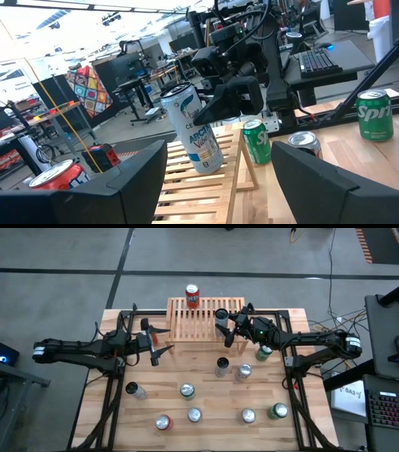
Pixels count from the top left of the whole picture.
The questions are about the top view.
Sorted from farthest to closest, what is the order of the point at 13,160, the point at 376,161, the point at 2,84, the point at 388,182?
the point at 2,84 → the point at 13,160 → the point at 376,161 → the point at 388,182

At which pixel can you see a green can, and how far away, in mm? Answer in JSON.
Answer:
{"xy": [375, 115], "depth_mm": 475}

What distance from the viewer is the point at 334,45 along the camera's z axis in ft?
4.104

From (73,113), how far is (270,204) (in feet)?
14.734

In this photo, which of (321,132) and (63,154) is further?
(63,154)

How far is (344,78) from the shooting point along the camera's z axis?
0.857m

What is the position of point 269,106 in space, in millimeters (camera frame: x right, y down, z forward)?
(223, -25, 658)

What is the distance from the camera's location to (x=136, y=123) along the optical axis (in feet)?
14.876

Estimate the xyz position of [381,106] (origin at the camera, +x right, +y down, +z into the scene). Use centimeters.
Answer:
(41.9, -1.8, 46.4)

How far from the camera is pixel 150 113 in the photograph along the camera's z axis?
14.464 feet

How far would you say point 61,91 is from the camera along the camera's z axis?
4632 millimetres

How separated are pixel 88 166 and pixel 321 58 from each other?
136.75 inches

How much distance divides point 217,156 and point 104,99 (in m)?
5.745

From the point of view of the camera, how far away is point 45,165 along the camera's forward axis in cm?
274.2

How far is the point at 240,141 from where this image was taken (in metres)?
0.427

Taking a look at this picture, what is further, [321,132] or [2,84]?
[2,84]

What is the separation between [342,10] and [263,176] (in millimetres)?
5059

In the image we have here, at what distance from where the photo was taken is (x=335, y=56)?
1032 mm
